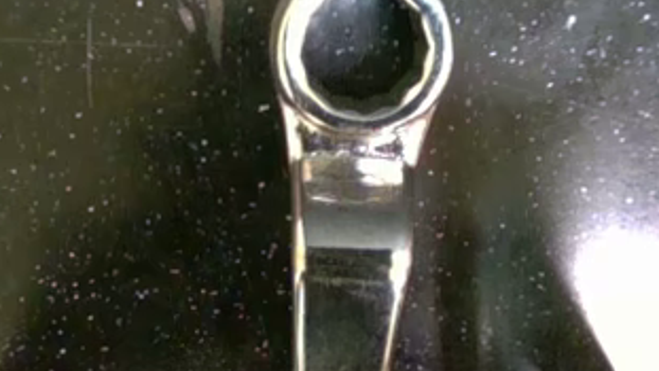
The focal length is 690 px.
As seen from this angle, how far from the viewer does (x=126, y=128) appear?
0.316 feet

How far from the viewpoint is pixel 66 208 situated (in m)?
0.10

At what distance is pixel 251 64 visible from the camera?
0.314 feet

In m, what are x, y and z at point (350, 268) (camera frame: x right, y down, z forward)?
(0.003, 0.011, 0.088)

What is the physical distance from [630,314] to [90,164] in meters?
0.08

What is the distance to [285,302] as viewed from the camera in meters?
0.10

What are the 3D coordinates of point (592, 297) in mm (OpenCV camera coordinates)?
(39, 17, 103)

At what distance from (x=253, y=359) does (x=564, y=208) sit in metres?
0.05

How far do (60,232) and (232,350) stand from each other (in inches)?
1.21

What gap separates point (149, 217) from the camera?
3.86 inches

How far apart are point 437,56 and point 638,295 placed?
0.05m

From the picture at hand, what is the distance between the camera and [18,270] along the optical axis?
0.10 meters

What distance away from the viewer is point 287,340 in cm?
10.1

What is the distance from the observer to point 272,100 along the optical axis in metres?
0.10

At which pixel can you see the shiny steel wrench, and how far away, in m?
(342,327), 0.090 m
